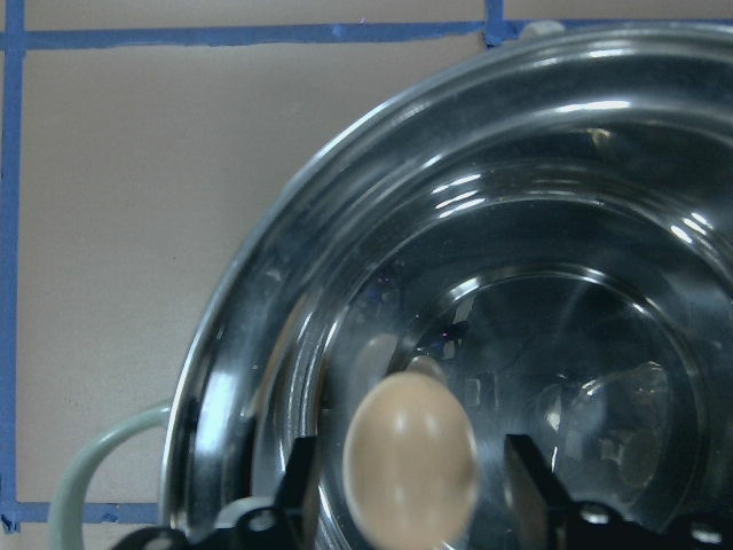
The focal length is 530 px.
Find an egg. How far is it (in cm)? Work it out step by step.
Position in the image: (410, 464)
Endpoints: (343, 461), (477, 461)
Size in the image = 477 - 343 = 134 px
Real size ~ 4.0 cm
Distance = focal length * real size / size in the image = 530 * 4.0 / 134 = 15.8 cm
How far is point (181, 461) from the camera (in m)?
0.130
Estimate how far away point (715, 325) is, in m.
0.207
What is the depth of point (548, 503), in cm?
11.5
